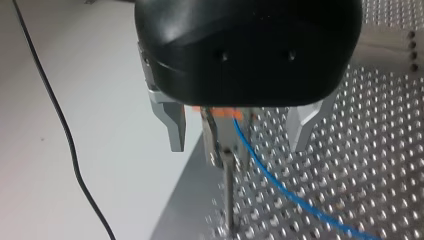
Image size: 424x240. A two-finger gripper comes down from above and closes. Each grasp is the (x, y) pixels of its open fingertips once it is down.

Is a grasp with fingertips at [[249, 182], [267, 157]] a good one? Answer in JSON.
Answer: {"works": true}

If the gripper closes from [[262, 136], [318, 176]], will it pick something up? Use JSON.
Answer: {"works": false, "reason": "misses"}

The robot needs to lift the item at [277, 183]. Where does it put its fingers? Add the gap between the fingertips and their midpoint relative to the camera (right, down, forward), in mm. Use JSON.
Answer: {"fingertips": [[247, 165], [313, 201]], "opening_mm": 79, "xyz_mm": [69, 57, 330]}

